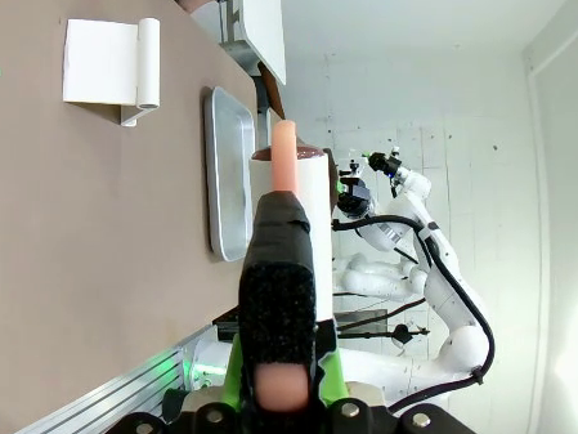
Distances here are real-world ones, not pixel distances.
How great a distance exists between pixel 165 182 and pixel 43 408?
1.350ft

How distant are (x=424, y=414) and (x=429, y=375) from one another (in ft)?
3.43

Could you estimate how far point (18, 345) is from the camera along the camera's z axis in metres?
0.38

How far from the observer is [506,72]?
3.42 metres

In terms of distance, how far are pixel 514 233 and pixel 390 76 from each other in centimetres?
162.4

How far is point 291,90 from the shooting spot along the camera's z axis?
12.944 ft

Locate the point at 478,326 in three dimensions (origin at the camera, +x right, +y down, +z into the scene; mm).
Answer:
(460, 263, 1052)

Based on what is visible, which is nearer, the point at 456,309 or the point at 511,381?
the point at 456,309

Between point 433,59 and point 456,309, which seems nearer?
point 456,309

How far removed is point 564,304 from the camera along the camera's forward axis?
3052 millimetres

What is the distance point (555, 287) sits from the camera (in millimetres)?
3235

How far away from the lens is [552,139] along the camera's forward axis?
122.03 inches

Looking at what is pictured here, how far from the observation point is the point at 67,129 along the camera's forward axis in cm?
47.6

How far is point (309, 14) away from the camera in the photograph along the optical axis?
3.12 metres

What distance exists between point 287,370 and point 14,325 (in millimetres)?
380

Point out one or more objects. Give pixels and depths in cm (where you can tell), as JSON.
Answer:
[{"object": "salmon-pink rod", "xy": [285, 150]}, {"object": "stand", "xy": [107, 65], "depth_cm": 48.9}]

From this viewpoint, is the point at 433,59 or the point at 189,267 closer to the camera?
the point at 189,267

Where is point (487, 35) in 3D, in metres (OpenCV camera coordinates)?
(1.505, -1.334, 3.114)
